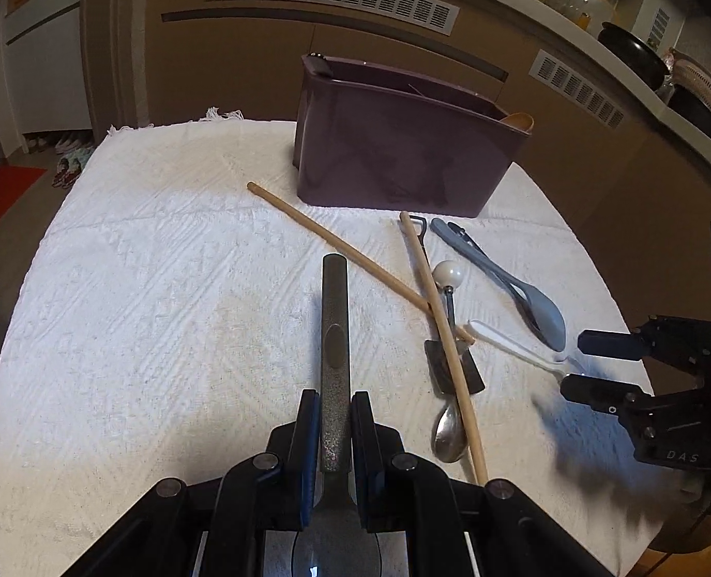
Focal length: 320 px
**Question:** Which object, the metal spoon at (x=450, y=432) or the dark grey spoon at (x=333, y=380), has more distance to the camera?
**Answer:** I think the metal spoon.

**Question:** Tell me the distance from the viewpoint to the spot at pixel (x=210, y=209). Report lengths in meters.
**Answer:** I'd estimate 0.217 meters.

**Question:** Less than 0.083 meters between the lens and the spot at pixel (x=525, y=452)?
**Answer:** no

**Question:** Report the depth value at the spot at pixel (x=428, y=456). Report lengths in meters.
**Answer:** Roughly 0.148 meters.

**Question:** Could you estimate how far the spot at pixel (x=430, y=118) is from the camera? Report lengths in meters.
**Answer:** That's 0.196 meters.

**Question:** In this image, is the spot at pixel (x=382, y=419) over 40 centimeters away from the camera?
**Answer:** no

